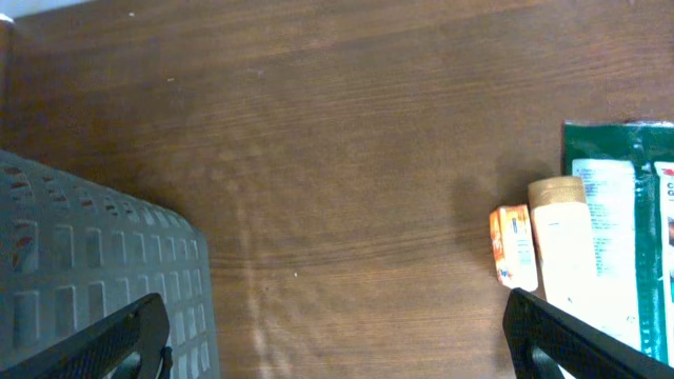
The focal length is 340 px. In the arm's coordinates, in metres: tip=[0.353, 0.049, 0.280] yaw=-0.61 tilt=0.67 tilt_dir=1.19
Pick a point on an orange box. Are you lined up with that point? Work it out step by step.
Orange box: at (509, 219)
Going straight down, the gripper lands at: (382, 270)
Offset right in the image ~ 0.119 m
Offset up in the image ~ 0.049 m
Image right, in the arm's axes = (cos(yaw), sin(yaw)) = (cos(-0.61), sin(-0.61)) = (0.820, -0.573)
Image up, in the arm's axes = (-sin(yaw), cos(yaw)) = (0.573, 0.820)
Move = offset right * image right + offset up * image up = 0.119 * (0.820, -0.573) + 0.049 * (0.573, 0.820) = (0.126, -0.028) m
Goal = tip + move = (0.353, 0.049) + (0.126, -0.028) = (0.479, 0.021) m
Length of the move = sqrt(0.126**2 + (-0.028)**2) = 0.129 m
Lined up (within 0.02 m)? 0.129 >= 0.02, so no
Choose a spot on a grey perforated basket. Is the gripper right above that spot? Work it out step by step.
Grey perforated basket: at (99, 247)
Going straight down, the gripper lands at: (382, 270)
Offset right in the image ~ -0.175 m
Offset up in the image ~ 0.019 m
Image right, in the arm's axes = (cos(yaw), sin(yaw)) = (cos(-0.61), sin(-0.61)) = (0.820, -0.573)
Image up, in the arm's axes = (-sin(yaw), cos(yaw)) = (0.573, 0.820)
Move = offset right * image right + offset up * image up = -0.175 * (0.820, -0.573) + 0.019 * (0.573, 0.820) = (-0.133, 0.116) m
Goal = tip + move = (0.353, 0.049) + (-0.133, 0.116) = (0.220, 0.165) m
Length of the move = sqrt((-0.133)**2 + 0.116**2) = 0.176 m
Lined up (within 0.02 m)? 0.176 >= 0.02, so no
